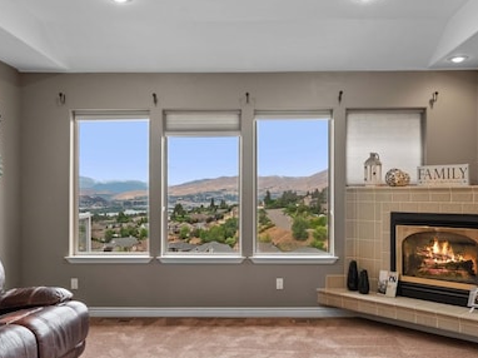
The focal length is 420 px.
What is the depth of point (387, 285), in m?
4.332
